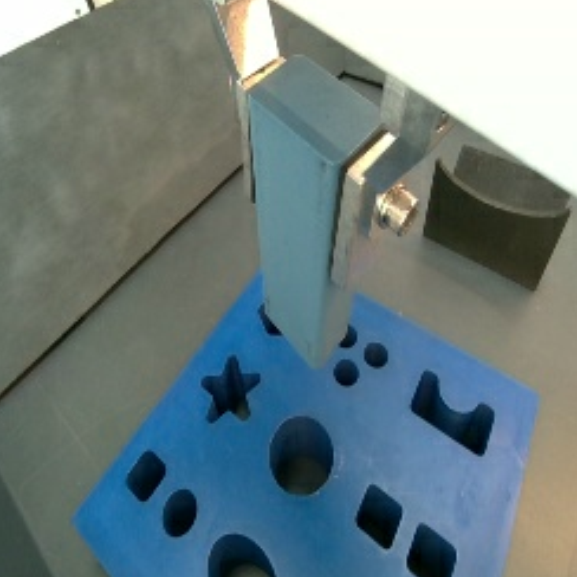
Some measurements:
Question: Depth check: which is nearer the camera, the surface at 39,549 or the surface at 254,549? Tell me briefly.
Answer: Going with the surface at 254,549.

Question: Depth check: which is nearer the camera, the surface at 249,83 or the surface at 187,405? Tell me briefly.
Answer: Going with the surface at 249,83.

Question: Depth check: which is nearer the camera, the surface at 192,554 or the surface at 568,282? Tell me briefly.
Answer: Going with the surface at 192,554.

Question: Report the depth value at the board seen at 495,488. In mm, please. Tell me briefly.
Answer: Roughly 228 mm from the viewpoint.

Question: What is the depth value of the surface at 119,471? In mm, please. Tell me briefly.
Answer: Close to 249 mm.

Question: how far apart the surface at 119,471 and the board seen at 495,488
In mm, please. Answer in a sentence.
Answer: It's about 245 mm.

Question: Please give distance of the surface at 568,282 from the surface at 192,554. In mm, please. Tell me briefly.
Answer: Around 397 mm.

